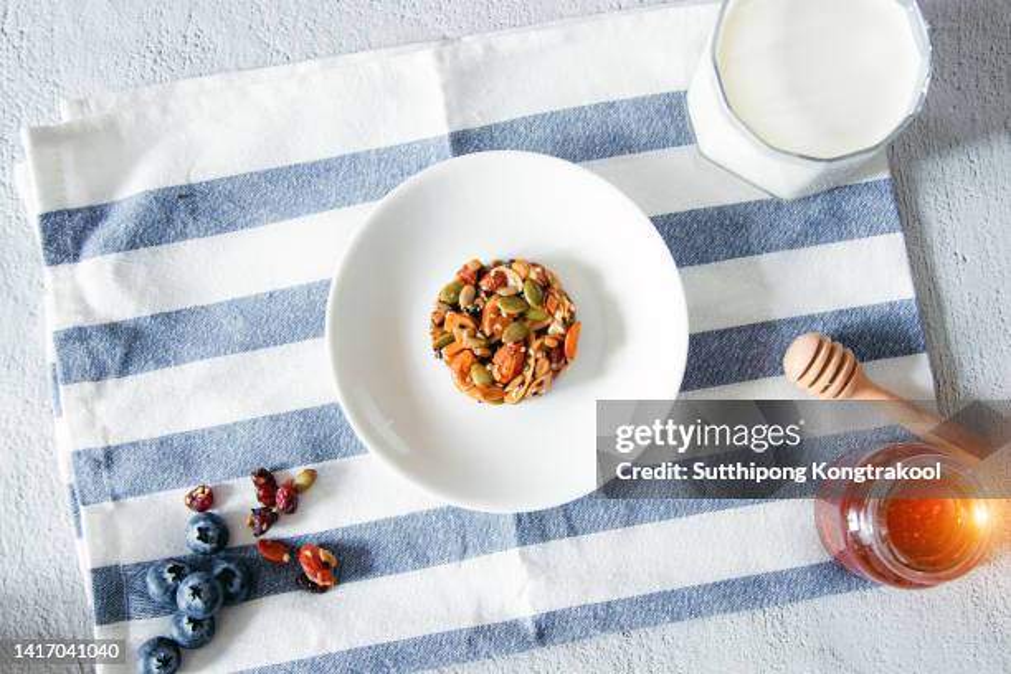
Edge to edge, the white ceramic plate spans 15.2 cm.
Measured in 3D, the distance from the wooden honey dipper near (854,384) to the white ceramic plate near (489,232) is 15.3 cm.
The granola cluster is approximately 5.6 cm in width.
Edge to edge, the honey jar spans 6.5 cm.
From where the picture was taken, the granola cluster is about 58.3 cm away.
